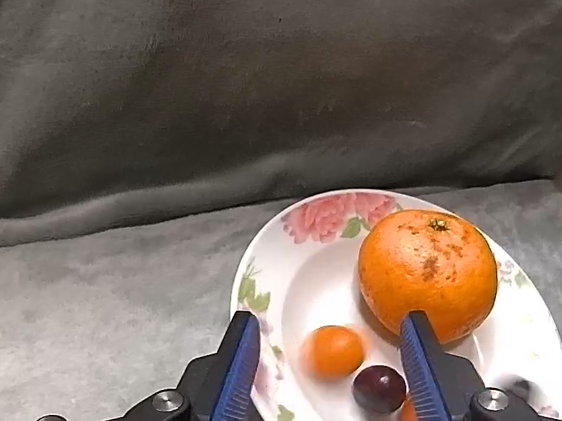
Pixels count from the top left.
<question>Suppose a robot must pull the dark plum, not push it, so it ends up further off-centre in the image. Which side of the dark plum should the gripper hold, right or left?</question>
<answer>right</answer>
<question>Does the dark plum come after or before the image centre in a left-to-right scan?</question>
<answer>after</answer>
